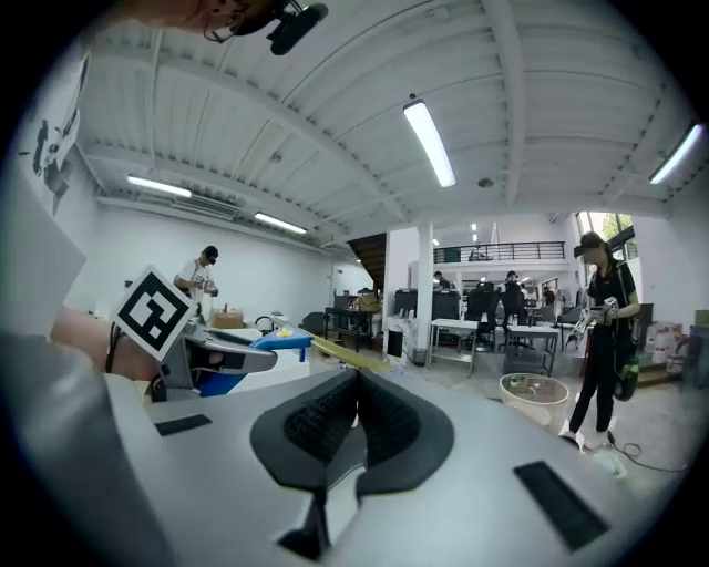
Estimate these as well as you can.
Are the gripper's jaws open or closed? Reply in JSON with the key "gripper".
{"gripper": "closed"}
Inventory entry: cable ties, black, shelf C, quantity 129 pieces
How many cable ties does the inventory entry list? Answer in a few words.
129 pieces
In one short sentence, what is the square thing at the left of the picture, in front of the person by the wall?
It is a white card with a black square marker pattern on it.
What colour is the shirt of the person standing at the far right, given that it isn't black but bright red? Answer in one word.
Black
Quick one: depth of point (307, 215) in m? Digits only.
3.66
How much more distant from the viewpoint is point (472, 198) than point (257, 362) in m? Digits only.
2.41
